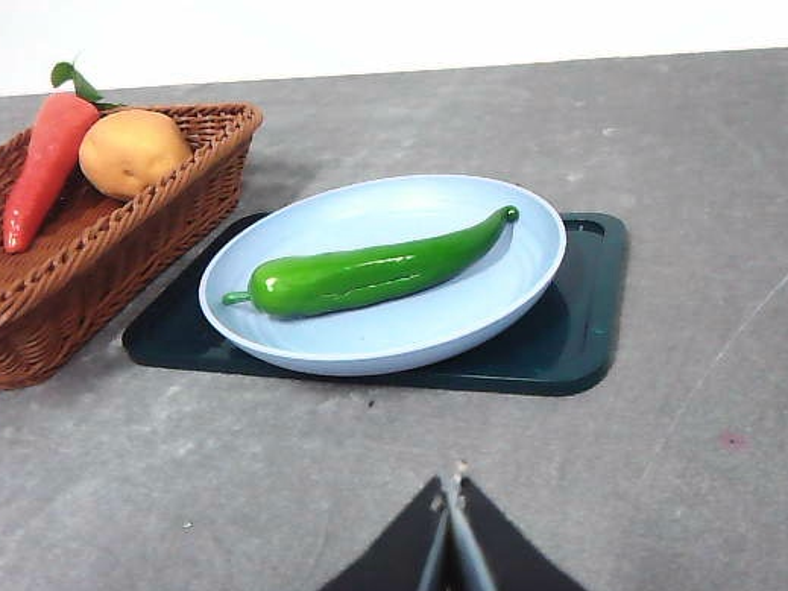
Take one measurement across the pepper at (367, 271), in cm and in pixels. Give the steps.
True span ≈ 15.0 cm
Opposite edges: (227, 304), (494, 242)
Span in the image = √((494 - 227)² + (304 - 242)²) = 274 px
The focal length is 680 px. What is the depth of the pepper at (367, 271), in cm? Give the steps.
Distance from the camera = focal length × true span / span in the image = 680 × 15.0 / 274 = 37.2 cm
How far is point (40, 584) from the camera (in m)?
0.264
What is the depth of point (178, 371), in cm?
36.2
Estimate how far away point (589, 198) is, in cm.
45.9
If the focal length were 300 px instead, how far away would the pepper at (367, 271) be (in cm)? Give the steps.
Distance from the camera = focal length × true span / span in the image = 300 × 15.0 / 274 = 16.4 cm
